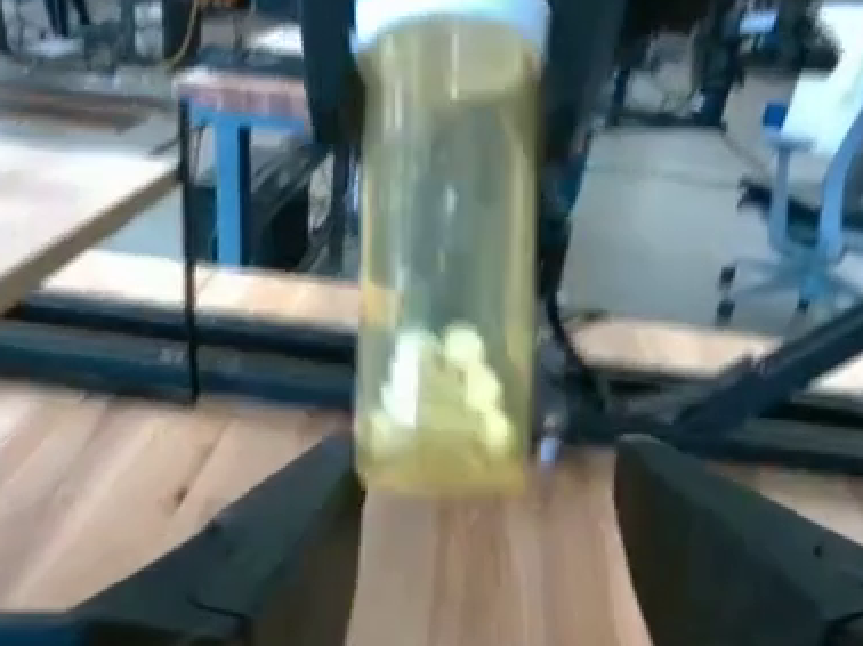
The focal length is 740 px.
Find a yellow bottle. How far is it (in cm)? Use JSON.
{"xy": [444, 247], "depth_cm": 9.4}
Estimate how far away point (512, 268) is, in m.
0.10
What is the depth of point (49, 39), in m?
4.77
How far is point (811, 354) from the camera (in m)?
0.40
